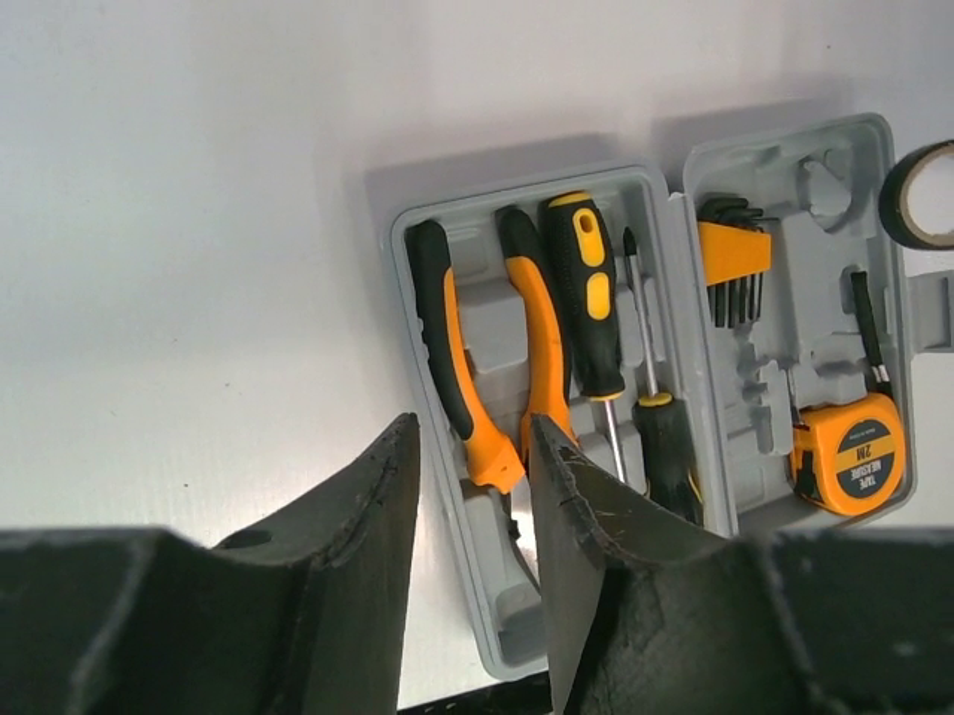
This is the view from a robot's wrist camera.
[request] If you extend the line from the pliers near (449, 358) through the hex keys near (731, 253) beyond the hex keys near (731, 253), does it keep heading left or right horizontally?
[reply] right
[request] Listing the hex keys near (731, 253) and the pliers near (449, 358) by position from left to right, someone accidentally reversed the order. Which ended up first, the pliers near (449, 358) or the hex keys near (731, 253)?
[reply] the hex keys
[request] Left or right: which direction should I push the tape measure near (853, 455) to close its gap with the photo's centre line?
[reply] left
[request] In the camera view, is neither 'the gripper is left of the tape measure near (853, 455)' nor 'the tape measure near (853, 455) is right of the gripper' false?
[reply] yes
